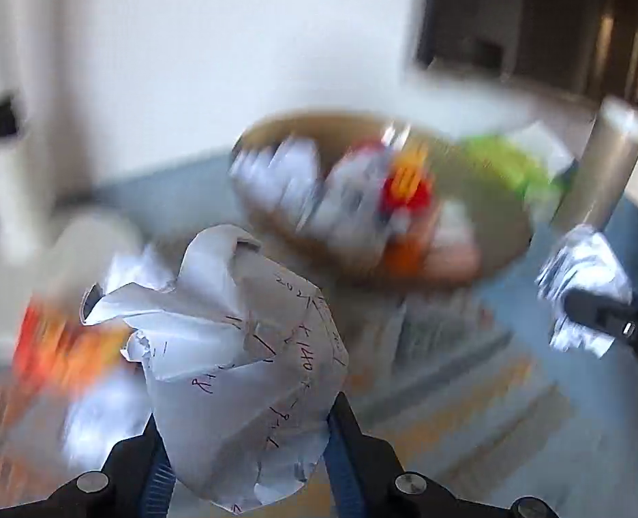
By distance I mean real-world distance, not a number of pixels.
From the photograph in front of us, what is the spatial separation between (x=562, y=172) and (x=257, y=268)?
0.507m

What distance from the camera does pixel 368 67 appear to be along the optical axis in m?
0.447

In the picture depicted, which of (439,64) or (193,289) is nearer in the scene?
(193,289)

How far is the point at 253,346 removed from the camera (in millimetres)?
96

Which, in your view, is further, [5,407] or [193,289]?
[5,407]

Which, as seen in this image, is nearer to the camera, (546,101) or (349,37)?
(349,37)

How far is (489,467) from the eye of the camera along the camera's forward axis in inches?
9.13

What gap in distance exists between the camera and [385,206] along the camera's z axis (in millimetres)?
300

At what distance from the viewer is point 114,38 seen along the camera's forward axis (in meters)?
0.286

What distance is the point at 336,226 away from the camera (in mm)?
264

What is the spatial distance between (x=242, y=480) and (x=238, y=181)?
9.50 inches

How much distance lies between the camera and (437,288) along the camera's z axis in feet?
0.908

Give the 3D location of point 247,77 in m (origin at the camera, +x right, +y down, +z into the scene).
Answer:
(-0.064, -0.179, 0.380)

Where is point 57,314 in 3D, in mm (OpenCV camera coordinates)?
(-154, 31, 213)

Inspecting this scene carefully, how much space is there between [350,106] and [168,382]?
43.7 centimetres

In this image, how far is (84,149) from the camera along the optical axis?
1.083ft

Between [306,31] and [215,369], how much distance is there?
1.264 ft

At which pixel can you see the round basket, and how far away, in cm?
[391, 203], 30.5 cm

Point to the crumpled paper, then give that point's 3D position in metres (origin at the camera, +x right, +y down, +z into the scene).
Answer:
(248, 358), at (-0.016, 0.023, 0.095)
